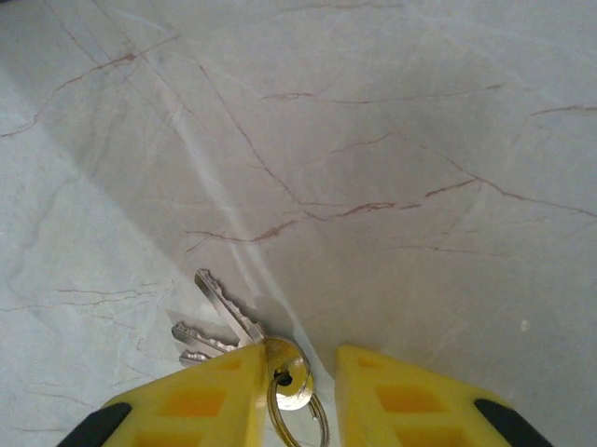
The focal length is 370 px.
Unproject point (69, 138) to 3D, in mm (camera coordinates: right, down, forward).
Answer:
(-60, -23, 98)

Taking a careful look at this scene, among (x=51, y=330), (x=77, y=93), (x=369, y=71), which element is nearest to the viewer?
(x=369, y=71)

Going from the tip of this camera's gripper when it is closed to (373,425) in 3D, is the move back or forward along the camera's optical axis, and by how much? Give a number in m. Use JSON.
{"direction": "back", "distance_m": 0.036}

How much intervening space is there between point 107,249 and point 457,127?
0.311ft

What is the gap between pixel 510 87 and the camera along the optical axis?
0.07 metres

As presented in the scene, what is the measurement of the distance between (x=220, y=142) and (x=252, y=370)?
51 millimetres

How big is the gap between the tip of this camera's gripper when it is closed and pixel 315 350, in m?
0.005

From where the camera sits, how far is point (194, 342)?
0.341 feet

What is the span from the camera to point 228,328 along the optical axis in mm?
100

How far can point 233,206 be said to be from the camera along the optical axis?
0.09 m

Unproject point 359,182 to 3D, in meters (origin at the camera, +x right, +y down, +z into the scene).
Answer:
(0.014, -0.009, 0.080)

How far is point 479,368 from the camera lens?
8.3 cm

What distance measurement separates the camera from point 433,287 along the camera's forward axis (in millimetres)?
81

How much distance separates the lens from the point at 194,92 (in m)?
0.09

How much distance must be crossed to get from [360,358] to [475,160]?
0.158ft

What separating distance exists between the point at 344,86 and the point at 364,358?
2.31 inches

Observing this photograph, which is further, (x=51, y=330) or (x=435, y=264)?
(x=51, y=330)

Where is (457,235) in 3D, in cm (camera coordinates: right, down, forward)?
(3.4, 0.2, 7.7)

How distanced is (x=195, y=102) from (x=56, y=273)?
72 mm

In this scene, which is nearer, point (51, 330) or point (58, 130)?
point (58, 130)

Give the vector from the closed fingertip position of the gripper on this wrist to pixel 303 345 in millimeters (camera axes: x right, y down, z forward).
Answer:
(1, -4, 2)

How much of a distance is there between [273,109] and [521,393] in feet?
0.28

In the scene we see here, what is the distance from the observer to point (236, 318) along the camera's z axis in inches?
3.85

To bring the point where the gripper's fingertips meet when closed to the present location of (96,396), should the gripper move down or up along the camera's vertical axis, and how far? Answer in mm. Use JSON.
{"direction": "down", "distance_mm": 23}

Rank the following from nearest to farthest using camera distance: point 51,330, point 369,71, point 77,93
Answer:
point 369,71 → point 77,93 → point 51,330

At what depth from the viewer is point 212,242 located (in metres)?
0.09
